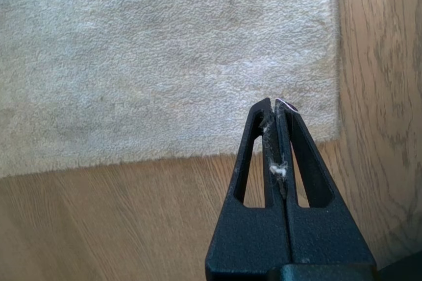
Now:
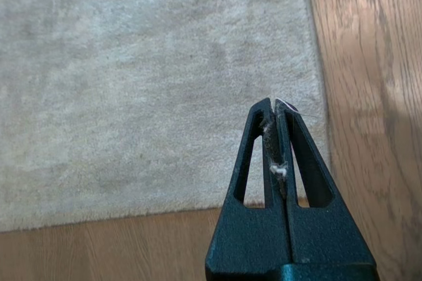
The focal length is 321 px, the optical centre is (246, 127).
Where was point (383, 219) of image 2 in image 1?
[395, 165]
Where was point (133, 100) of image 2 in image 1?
[77, 26]
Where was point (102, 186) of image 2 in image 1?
[62, 134]
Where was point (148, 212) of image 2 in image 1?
[121, 161]
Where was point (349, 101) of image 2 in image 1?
[370, 22]
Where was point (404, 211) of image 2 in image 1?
[421, 157]
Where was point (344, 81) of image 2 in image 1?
out of view
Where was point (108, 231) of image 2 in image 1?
[80, 180]
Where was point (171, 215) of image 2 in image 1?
[149, 164]
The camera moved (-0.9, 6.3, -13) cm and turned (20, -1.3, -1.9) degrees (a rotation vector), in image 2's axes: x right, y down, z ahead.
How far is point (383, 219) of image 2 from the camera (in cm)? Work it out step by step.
In image 1: (395, 165)
Lens distortion: small
Corrected for the turn = (395, 165) rotated by (-20, 1.3, 1.9) degrees = (418, 296)
Shift in y = 296 − 219 = 77 px
Pixels from centre = 296 − 127 = 169 px
Depth = (focal length × move down − pixels from centre × move ahead) / shift = (321 × 6.3 − 169 × (-13)) / 77 = (2022.3 − (-2197)) / 77 = 4219.3 / 77 = 54.8 cm
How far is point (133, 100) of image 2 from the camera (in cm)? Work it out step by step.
In image 1: (77, 26)
Lens distortion: small
Corrected for the turn = (77, 26) rotated by (-20, 1.3, 1.9) degrees = (95, 137)
Shift in x = 95 − 133 = -38 px
Pixels from centre = 95 − 246 = -151 px
Depth = (focal length × move right − pixels from centre × move ahead) / shift = (321 × (-0.9) − (-151) × (-13)) / (-38) = (-288.9 − 1963) / (-38) = -2251.9 / (-38) = 59.3 cm
